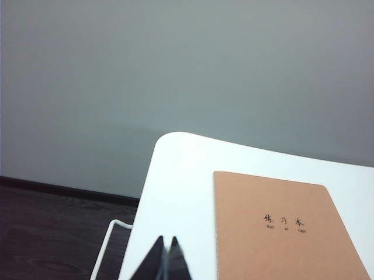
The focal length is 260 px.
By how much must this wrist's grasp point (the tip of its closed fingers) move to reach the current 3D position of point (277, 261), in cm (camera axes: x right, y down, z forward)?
(10.8, 10.1, 21.0)

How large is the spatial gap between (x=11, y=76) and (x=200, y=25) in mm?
603

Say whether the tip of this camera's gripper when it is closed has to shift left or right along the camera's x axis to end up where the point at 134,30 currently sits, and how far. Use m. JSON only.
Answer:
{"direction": "left", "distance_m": 0.143}

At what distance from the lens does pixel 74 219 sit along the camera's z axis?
1072 mm

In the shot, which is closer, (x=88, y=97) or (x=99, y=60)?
(x=99, y=60)

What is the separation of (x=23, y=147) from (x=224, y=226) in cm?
95.7

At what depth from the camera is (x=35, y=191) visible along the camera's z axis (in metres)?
1.15

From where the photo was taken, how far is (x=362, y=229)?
1.198 ft

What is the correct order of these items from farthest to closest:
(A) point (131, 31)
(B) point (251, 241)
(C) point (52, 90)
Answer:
1. (C) point (52, 90)
2. (A) point (131, 31)
3. (B) point (251, 241)

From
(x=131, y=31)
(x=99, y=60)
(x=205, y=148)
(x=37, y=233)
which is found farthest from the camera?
(x=37, y=233)

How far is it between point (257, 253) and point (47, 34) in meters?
0.76

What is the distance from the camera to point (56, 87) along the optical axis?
834 millimetres

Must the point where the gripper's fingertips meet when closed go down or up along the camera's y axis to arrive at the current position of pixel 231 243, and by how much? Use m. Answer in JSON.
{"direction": "down", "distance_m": 0.084}

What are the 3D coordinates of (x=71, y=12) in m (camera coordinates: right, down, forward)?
(-0.314, -0.333, 0.692)

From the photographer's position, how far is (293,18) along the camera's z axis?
660 millimetres

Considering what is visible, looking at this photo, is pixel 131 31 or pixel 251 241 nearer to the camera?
pixel 251 241

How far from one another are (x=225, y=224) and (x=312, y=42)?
0.57 meters

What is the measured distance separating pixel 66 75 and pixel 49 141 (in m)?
0.30

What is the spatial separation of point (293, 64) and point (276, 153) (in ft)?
1.20

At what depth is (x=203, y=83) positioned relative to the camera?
78.5cm

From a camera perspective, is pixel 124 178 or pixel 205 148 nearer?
pixel 205 148

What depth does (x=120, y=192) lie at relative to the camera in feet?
3.69

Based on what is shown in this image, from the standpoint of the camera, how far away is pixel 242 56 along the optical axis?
2.390 ft

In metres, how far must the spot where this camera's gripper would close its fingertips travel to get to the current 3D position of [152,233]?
0.23

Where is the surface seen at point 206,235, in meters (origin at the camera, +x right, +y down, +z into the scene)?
(0.018, 0.115, 0.322)

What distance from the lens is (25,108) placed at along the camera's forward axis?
89.1 cm

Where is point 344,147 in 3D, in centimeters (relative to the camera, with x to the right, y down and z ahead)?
(50.3, 2.2, 88.1)
